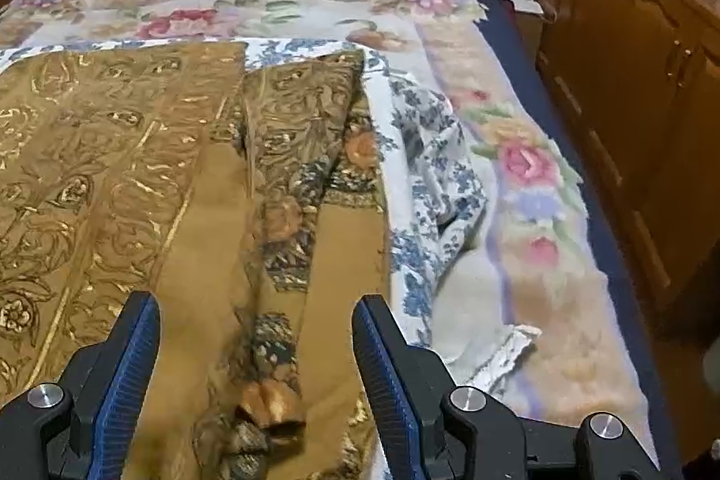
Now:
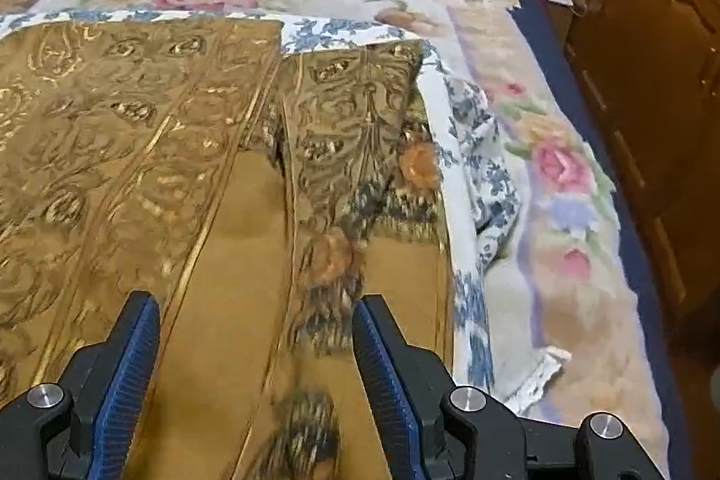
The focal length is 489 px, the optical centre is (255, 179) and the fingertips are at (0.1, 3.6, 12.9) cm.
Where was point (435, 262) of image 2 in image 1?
[375, 222]
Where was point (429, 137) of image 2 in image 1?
[371, 128]
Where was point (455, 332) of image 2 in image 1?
[392, 275]
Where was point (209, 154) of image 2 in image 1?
[188, 147]
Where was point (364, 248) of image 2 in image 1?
[313, 211]
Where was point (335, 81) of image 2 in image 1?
[291, 88]
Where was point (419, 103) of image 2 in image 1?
[363, 102]
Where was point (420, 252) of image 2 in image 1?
[363, 215]
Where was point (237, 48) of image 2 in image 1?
[208, 66]
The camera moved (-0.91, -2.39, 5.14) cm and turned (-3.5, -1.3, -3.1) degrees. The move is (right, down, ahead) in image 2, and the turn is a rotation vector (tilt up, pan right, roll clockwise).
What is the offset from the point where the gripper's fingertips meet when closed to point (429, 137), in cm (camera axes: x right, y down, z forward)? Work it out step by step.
In image 1: (371, 128)
Lens distortion: too large to triangulate
Depth by eye ≈ 24.3 cm
Right of the camera ≈ 9.1 cm
Down from the camera ≈ -2.2 cm
Offset = (right, down, depth) - fingertips = (9.1, -2.2, 24.3) - (0.1, 3.6, 12.9) = (9.0, -5.8, 11.4) cm
If I closed now, would that point be between the fingertips? no
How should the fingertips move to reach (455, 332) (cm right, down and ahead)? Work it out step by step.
In image 1: (392, 275)
Lens distortion: too large to triangulate
Depth by eye ≈ 16.6 cm
Right of the camera ≈ 7.5 cm
Down from the camera ≈ 5.7 cm
Offset = (right, down, depth) - fingertips = (7.5, 5.7, 16.6) - (0.1, 3.6, 12.9) = (7.4, 2.1, 3.7) cm
If I closed now, would that point be between the fingertips? no
